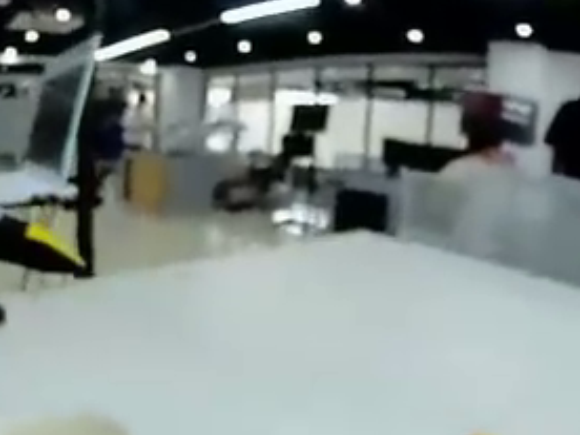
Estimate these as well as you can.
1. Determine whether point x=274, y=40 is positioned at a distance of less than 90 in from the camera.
nope
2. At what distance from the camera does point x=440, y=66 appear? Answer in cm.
Point x=440, y=66 sits about 552.3 cm away.
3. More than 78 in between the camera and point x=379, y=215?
yep
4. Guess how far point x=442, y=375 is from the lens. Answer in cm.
It's about 47.9 cm away.
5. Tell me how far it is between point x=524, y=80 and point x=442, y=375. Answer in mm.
It's about 5091 mm.
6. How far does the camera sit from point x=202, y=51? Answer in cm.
Roughly 580.5 cm from the viewpoint.
